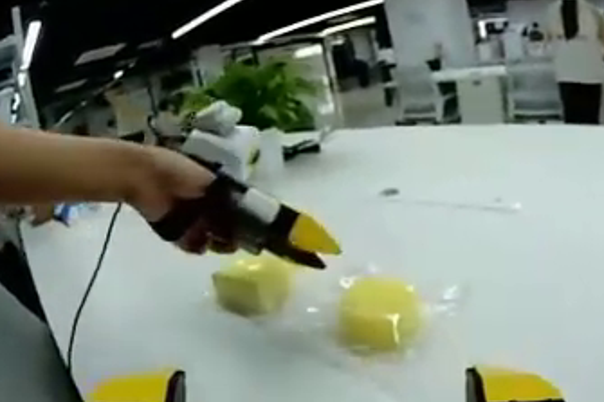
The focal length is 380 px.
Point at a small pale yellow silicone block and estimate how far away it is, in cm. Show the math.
Location: (379, 319)
Edges: (339, 313), (420, 313)
Size in the image = 420 - 339 = 81 px
Real size ≈ 7.5 cm
Depth = focal length * real size / size in the image = 380 * 7.5 / 81 = 35.2 cm
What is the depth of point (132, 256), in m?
0.687
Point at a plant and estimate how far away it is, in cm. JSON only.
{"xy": [267, 91], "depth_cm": 92.1}
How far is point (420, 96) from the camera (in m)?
3.441
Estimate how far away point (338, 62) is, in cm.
530.9
